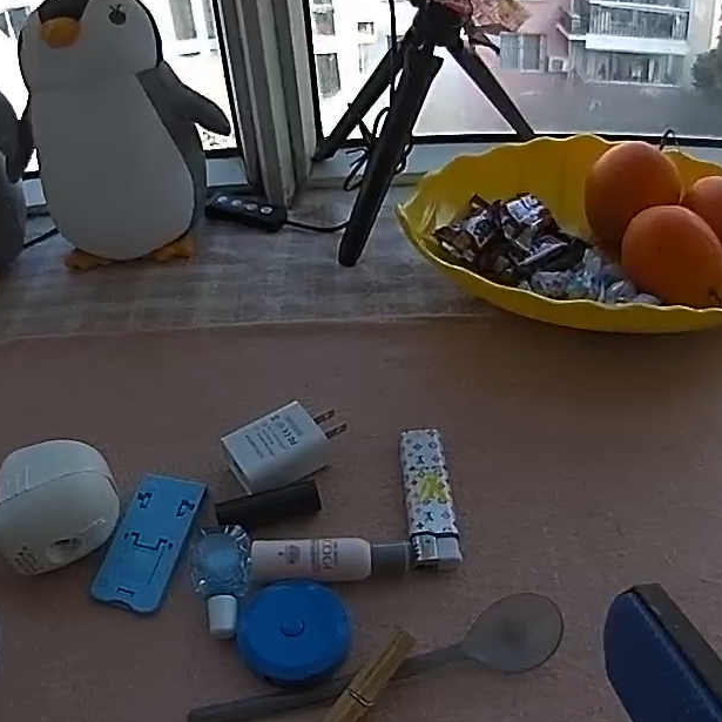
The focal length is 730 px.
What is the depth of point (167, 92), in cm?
47.7
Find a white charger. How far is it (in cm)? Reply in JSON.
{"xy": [278, 449], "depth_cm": 36.5}
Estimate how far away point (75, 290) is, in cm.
52.9
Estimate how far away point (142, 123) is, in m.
0.47
